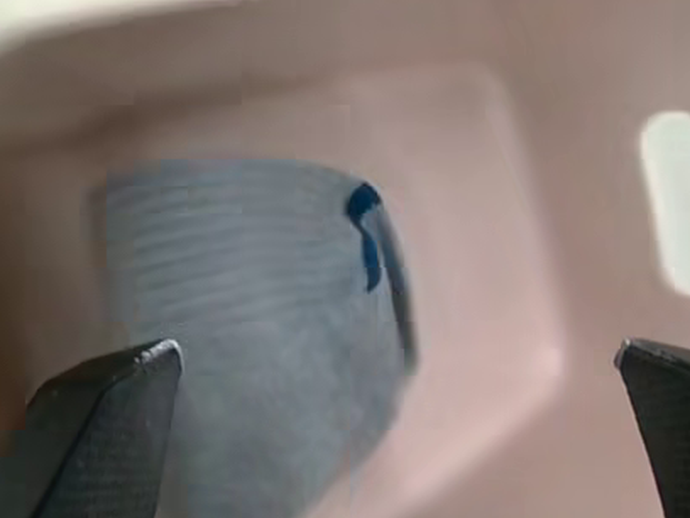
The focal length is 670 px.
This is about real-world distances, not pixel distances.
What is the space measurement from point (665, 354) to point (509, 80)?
180 millimetres

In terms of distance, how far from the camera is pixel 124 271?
158 millimetres

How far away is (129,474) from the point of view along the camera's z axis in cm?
7.8

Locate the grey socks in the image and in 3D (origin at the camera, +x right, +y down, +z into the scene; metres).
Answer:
[261, 344], at (-0.023, 0.023, 0.179)

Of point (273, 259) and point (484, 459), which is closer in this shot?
point (273, 259)

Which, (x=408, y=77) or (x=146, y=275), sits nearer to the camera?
(x=146, y=275)

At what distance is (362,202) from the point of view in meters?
0.211

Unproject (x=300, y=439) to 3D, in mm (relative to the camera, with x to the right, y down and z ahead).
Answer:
(-13, 53, 190)

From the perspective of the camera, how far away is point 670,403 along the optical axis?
0.087 meters

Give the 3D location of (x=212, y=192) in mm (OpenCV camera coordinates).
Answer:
(-35, -17, 175)

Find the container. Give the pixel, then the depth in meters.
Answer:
[538, 209], 0.269 meters

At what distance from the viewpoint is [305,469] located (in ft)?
0.633

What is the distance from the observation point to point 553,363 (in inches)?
10.73

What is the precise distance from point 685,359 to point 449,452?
0.532 ft

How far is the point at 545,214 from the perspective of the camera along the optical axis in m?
0.270

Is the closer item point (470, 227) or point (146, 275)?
point (146, 275)

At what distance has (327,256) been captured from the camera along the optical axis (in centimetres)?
19.7

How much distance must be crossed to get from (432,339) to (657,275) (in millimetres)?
92

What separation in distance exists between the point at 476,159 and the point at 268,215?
0.101 m
